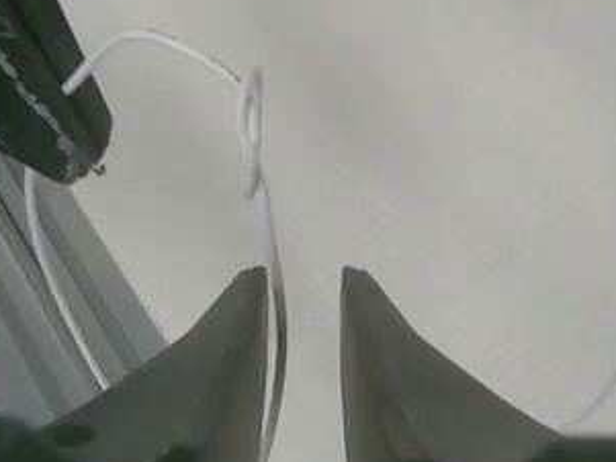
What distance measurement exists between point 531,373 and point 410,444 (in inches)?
9.17

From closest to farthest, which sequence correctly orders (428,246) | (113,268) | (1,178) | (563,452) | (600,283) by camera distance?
(563,452) → (600,283) → (428,246) → (113,268) → (1,178)

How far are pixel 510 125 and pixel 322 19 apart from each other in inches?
4.08

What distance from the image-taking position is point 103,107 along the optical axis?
5.85 inches

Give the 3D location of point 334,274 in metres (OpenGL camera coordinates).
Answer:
(0.011, -0.018, -0.326)

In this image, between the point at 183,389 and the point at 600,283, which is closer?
the point at 183,389

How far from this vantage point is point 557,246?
307 millimetres

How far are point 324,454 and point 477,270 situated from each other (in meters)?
0.09

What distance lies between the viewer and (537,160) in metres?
0.32

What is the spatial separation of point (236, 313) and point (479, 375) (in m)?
0.20

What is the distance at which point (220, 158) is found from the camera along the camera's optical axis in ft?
1.18

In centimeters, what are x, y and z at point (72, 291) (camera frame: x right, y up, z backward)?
(-10.5, -2.7, -35.6)

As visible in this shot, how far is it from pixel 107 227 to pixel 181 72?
3.25 inches

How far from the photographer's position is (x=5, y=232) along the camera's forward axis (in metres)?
0.38

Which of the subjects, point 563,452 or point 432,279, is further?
point 432,279

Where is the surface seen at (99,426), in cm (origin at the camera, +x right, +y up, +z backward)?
(-2.1, -2.0, -8.1)

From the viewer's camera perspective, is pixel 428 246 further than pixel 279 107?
No

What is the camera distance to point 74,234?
0.37 metres

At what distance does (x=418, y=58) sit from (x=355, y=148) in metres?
0.05

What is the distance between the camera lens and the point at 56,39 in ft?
0.45

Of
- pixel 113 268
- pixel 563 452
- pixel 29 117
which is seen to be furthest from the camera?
pixel 113 268

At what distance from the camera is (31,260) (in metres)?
0.37

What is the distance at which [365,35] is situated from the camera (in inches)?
14.23
